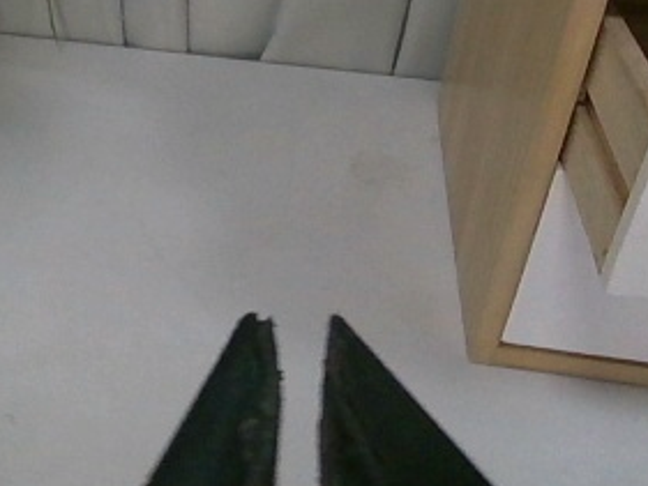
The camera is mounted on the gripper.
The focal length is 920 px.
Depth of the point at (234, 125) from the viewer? 62.0 cm
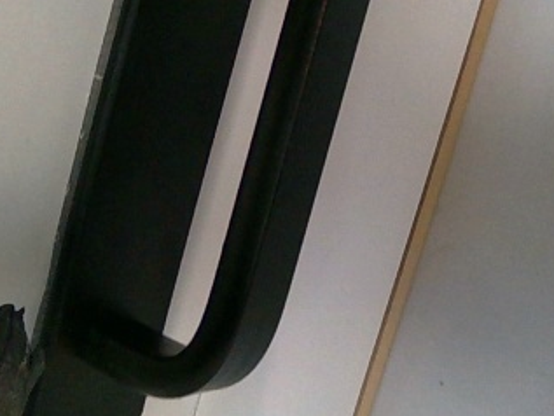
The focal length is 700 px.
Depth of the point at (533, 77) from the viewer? 25.3 cm
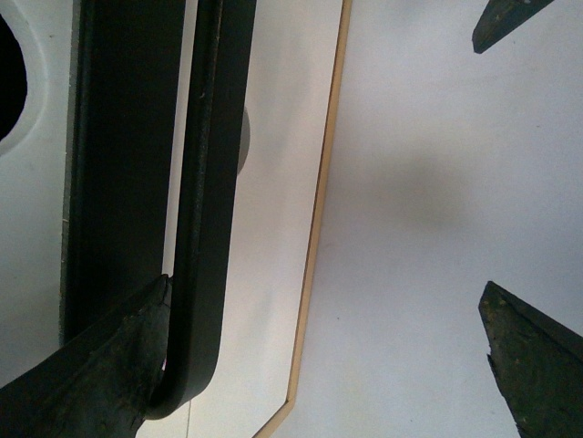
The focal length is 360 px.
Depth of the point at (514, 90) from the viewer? 19.4 cm
